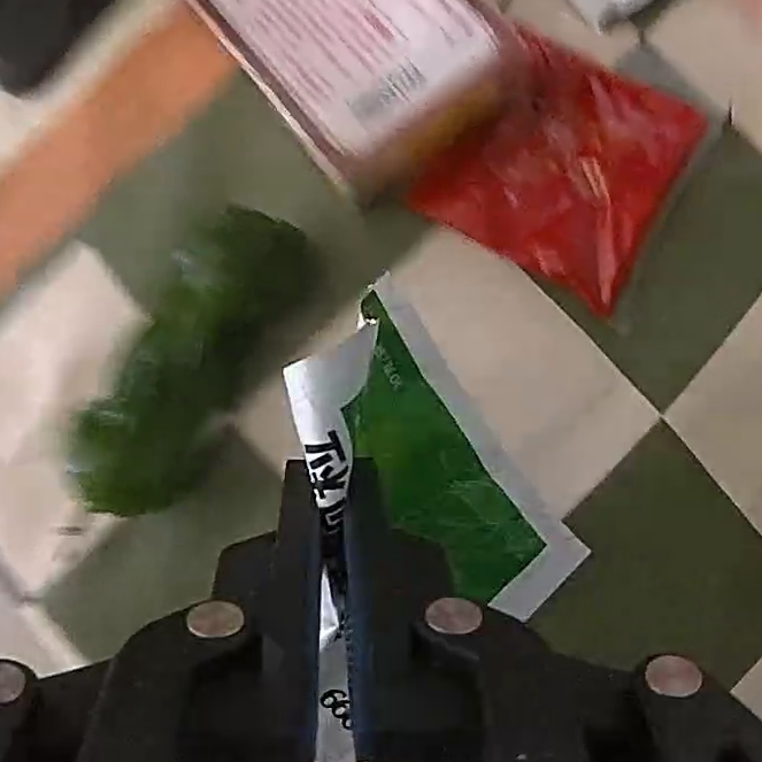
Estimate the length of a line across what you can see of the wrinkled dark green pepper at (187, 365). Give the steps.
Actual size ≈ 10.0 cm
Edges: (99, 510), (278, 219)
Size in pixels = √((278 − 99)² + (510 − 219)²) = 342 px
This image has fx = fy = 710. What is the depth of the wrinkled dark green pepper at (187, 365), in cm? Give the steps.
Depth = focal length × actual size ÷ size in pixels = 710 × 10.0 ÷ 342 = 20.8 cm
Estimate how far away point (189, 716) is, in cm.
6.5
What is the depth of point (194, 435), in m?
0.204
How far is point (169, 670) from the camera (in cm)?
6.9
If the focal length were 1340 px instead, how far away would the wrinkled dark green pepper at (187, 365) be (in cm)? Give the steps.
Depth = focal length × actual size ÷ size in pixels = 1340 × 10.0 ÷ 342 = 39.2 cm
